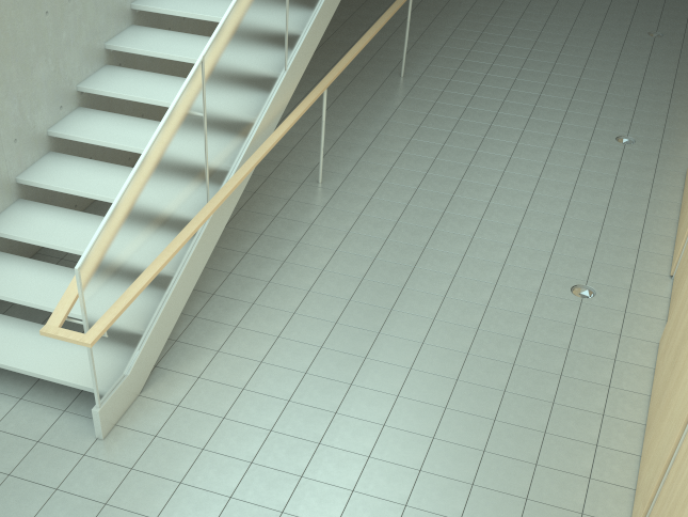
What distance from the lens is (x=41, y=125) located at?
716 cm

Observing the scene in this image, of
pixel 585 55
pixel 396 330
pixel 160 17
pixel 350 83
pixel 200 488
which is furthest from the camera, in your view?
pixel 585 55

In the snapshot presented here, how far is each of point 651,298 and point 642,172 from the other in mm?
2177

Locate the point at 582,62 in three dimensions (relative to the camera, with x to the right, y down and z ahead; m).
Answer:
(2.66, -2.07, 11.48)

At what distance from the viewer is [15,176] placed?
22.7 feet

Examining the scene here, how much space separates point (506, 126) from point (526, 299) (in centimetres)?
314

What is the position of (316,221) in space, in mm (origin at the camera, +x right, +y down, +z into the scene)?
(-237, -284, 7975)

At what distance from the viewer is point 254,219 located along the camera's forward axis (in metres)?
7.95

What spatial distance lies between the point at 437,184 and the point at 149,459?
4.30 m

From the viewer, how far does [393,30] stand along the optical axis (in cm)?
1210

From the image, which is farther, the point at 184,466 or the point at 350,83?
the point at 350,83

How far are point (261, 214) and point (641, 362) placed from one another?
3332 mm

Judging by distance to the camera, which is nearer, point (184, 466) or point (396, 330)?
point (184, 466)

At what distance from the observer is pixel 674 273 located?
7477mm

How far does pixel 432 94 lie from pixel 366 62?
108 cm

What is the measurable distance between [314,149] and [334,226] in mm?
1477

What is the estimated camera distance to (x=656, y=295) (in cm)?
728

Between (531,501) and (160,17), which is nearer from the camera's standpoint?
(531,501)

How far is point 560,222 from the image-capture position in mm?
8196

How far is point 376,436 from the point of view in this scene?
5.64 m

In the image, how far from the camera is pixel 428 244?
7759mm

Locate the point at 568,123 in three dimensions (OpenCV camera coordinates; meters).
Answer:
(2.21, -1.25, 9.99)

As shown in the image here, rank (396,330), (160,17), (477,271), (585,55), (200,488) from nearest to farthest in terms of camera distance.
(200,488), (396,330), (477,271), (160,17), (585,55)
